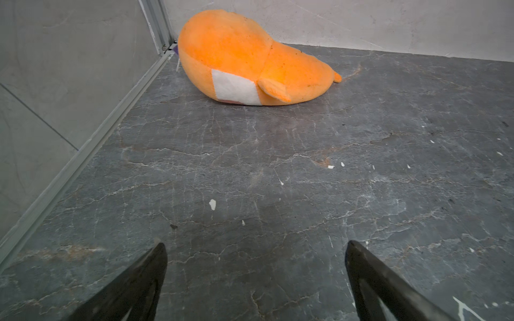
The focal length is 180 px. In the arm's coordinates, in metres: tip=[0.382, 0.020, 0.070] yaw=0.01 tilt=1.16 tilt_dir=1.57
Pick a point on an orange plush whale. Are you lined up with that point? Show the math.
Orange plush whale: at (250, 55)
Spot straight below the gripper: (256, 273)
Gap right in the image ≈ -0.005 m
Gap up in the image ≈ 0.180 m
Image right, in the arm's axes = (cos(yaw), sin(yaw)) = (cos(0.01), sin(0.01)) = (1.000, 0.010)
Image up, in the arm's axes = (-sin(yaw), cos(yaw)) = (-0.010, 1.000)
Move = gap right × image right + gap up × image up = -0.005 × (1.000, 0.010) + 0.180 × (-0.010, 1.000) = (-0.007, 0.180) m
Goal = tip + move = (0.382, 0.020) + (-0.007, 0.180) = (0.375, 0.200) m
Distance to move = √((-0.007)² + 0.180²) = 0.180 m
Lined up (within 0.02 m)? 0.180 ≥ 0.02, so no
